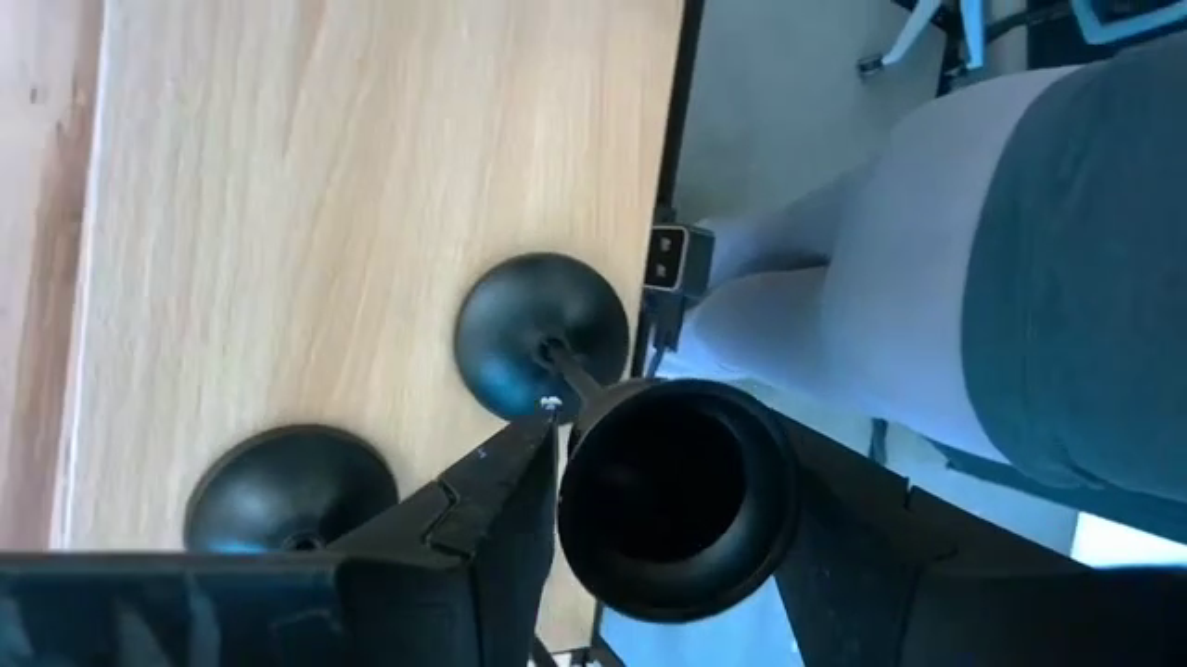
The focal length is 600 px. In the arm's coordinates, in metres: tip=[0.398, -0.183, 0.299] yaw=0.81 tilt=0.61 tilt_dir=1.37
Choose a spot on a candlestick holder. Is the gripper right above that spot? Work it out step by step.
Candlestick holder: at (672, 499)
Where the gripper would land: (434, 375)
Gap right in the picture ≈ -0.013 m (measured in the arm's xy plane; from this camera angle, the point appears right of the landing spot)
Gap up in the picture ≈ -0.003 m
Picture right, in the arm's axes = (cos(yaw), sin(yaw)) = (cos(0.81), sin(0.81)) = (0.689, 0.724)
Picture up, in the arm's axes = (-sin(yaw), cos(yaw)) = (-0.724, 0.689)
Move = gap right × picture right + gap up × picture up = -0.013 × (0.689, 0.724) + (-0.003) × (-0.724, 0.689) = (-0.007, -0.011) m
Target = tip + move = (0.398, -0.183) + (-0.007, -0.011) = (0.391, -0.194) m
Distance to move = √((-0.007)² + (-0.011)²) = 0.013 m
Lined up (within 0.02 m)? 0.013 < 0.02, so yes
